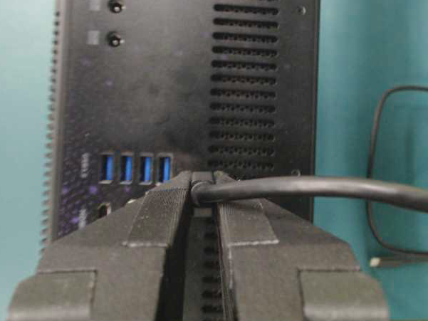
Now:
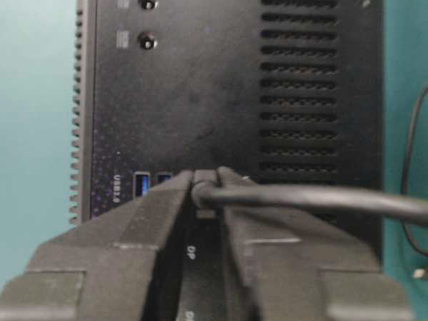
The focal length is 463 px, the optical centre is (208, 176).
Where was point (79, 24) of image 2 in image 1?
[56, 24]
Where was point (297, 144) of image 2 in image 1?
[241, 131]
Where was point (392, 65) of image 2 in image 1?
[354, 69]
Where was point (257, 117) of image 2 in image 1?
[207, 107]
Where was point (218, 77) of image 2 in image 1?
[175, 71]
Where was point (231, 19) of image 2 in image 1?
[187, 22]
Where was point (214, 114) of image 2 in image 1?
[170, 104]
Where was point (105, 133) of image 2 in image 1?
[76, 117]
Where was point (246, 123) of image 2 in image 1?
[197, 112]
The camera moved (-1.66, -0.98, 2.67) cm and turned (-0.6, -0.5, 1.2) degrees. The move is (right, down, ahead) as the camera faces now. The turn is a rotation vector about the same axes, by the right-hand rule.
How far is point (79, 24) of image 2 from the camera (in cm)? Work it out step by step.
Match in image 1: (56, 24)
Lens distortion: small
With the camera's turn undone = (56, 24) rotated by (0.6, 0.5, -1.2) degrees = (57, 22)
Shift in x = 57 - 79 = -22 px
Pixels from centre = 57 - 208 = -151 px
Depth = (focal length * move right - pixels from centre * move ahead) / shift = (463 * (-1.66) - (-151) * 2.67) / (-22) = (-768.58 - (-403.17)) / (-22) = -365.41 / (-22) = 16.6 cm
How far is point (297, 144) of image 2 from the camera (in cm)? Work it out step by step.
Match in image 1: (241, 131)
Lens distortion: small
With the camera's turn undone = (241, 131) rotated by (0.6, 0.5, -1.2) degrees = (244, 125)
Shift in x = 244 - 297 = -53 px
Pixels from centre = 244 - 208 = 36 px
Depth = (focal length * move right - pixels from centre * move ahead) / shift = (463 * (-1.66) - 36 * 2.67) / (-53) = (-768.58 - 96.12) / (-53) = -864.7 / (-53) = 16.3 cm
